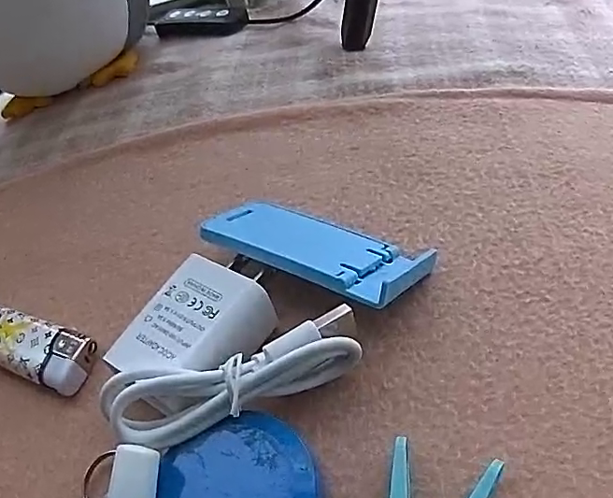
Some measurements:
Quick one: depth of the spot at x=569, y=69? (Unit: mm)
276 millimetres
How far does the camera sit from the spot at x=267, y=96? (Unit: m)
0.298 metres
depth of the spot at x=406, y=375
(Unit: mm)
170 millimetres
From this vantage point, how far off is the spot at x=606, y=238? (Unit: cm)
19.1 centimetres
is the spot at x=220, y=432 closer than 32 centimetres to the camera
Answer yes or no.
Yes
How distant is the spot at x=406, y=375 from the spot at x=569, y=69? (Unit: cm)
20.4 centimetres
